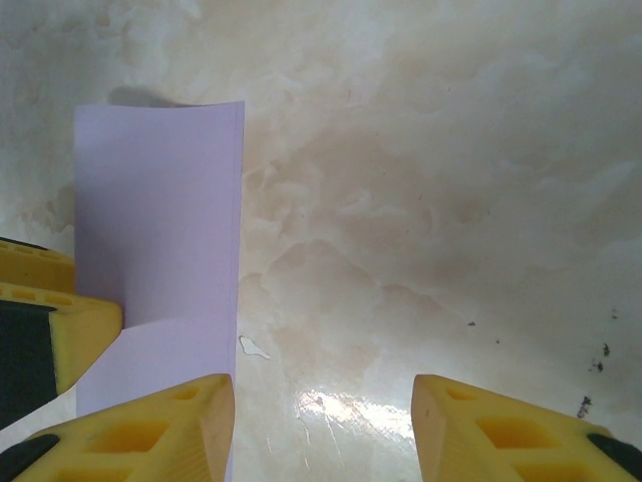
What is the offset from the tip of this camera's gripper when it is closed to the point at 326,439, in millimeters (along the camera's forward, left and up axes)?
(50, -1, -35)

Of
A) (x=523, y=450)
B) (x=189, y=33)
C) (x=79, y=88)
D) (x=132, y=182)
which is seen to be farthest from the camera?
(x=79, y=88)

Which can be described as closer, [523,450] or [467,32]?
[523,450]

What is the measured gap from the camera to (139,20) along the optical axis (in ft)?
0.627

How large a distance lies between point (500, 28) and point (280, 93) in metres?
0.076

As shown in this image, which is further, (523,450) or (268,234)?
(268,234)

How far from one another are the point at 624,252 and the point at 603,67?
1.80 inches

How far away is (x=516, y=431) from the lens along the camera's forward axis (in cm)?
7.2

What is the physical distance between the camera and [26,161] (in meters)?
0.261

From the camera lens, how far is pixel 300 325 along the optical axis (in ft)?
0.483

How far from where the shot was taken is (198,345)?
0.178 m

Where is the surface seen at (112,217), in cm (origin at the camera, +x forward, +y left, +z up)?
(20.9, 11.1, 1.5)

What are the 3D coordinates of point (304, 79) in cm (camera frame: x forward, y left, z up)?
(14.2, 0.6, 6.0)

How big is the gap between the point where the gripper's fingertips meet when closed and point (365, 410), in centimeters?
4.8

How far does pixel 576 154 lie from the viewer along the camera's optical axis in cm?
10.0

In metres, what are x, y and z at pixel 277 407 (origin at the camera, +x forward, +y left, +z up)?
(0.155, 0.017, -0.064)

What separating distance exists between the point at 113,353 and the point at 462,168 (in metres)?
0.202

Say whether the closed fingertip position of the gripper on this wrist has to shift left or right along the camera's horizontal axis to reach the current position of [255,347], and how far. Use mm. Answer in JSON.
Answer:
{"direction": "left", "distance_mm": 27}

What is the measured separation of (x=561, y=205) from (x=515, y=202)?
0.011 m

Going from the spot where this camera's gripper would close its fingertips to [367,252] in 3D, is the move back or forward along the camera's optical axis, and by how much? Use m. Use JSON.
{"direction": "forward", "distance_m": 0.039}

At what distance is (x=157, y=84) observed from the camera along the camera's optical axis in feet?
0.609

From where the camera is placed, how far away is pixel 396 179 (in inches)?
4.93

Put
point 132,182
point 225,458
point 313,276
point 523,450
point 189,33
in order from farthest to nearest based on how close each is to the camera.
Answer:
1. point 132,182
2. point 189,33
3. point 313,276
4. point 225,458
5. point 523,450

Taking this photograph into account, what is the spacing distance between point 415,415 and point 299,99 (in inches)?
4.34

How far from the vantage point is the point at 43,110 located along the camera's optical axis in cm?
24.5

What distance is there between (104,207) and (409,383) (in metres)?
0.182
